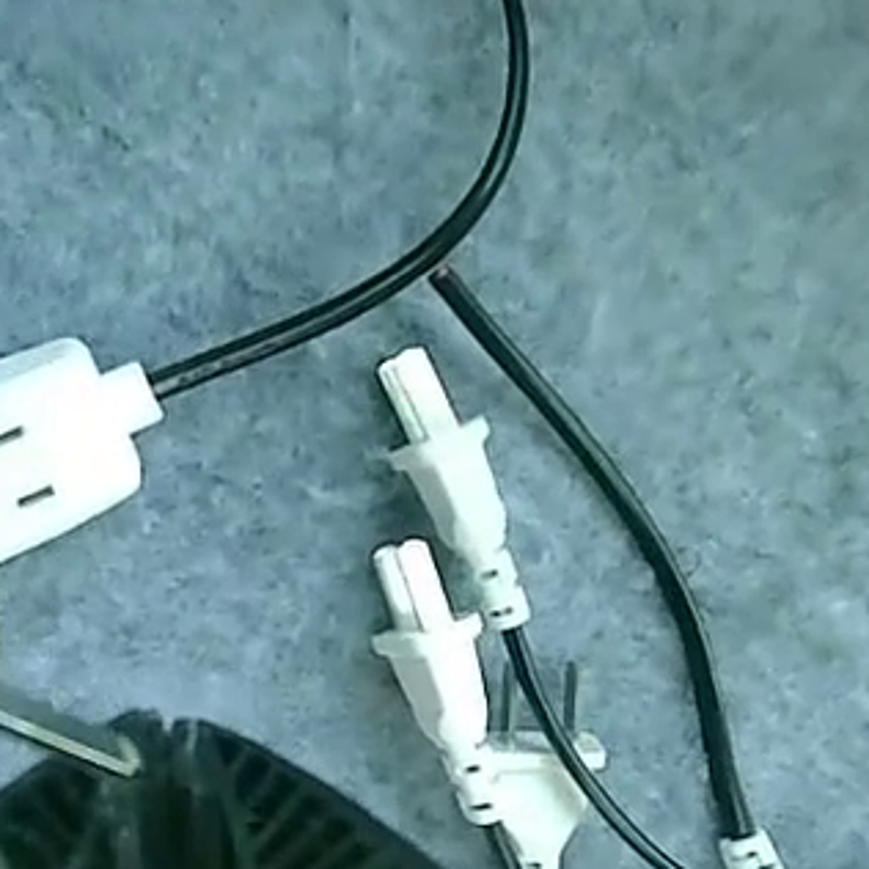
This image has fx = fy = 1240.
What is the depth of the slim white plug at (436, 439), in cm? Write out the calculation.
Physical size ≈ 4.5 cm
Edge pixels: (388, 360), (515, 569)
Size in pixels = √((515 − 388)² + (569 − 360)²) = 245 px
Distance from the camera = focal length × physical size ÷ size in pixels = 1240 × 4.5 ÷ 245 = 22.8 cm
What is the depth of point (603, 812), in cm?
24.2
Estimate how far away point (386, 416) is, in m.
0.241
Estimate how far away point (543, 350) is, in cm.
24.2
